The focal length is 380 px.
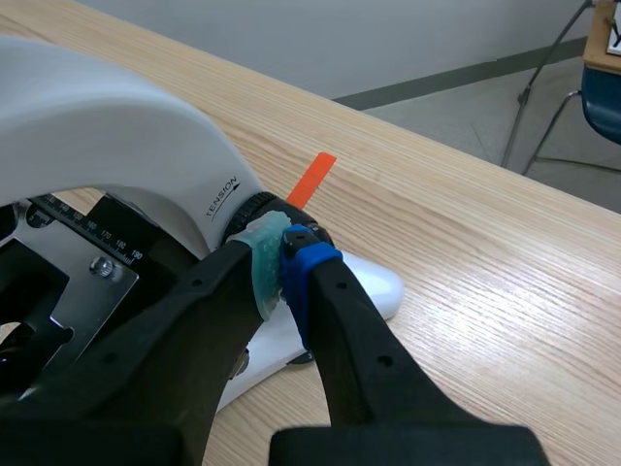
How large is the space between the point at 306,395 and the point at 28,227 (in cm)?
23.3

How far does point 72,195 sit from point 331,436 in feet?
1.598

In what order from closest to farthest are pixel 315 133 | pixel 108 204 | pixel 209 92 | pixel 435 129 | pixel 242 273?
pixel 242 273, pixel 108 204, pixel 315 133, pixel 209 92, pixel 435 129

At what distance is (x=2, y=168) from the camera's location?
10.5cm

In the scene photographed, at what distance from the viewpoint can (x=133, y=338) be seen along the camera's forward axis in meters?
0.070

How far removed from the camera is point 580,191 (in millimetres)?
1338

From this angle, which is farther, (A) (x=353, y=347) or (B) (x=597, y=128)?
(B) (x=597, y=128)

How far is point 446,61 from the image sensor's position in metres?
1.499

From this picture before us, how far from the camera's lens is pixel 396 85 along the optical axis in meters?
1.533

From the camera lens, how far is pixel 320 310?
91 millimetres

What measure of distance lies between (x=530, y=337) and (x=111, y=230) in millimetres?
322

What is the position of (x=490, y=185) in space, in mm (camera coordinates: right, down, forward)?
(175, -45, 381)

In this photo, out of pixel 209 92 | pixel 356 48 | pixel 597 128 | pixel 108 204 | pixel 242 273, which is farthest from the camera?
pixel 356 48

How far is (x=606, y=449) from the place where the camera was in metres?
0.277

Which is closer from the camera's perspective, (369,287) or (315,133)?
(369,287)

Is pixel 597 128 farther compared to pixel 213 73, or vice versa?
pixel 597 128

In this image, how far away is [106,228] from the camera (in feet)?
0.591

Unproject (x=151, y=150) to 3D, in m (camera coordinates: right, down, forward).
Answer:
(-0.065, -0.032, 0.150)

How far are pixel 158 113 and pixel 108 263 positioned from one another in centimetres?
7.3

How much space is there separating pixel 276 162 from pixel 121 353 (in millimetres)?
369

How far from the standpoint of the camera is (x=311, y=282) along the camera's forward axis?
9.9 centimetres

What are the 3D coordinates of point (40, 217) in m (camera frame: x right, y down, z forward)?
(-0.135, -0.006, 0.182)

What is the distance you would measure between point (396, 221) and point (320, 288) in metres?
0.297
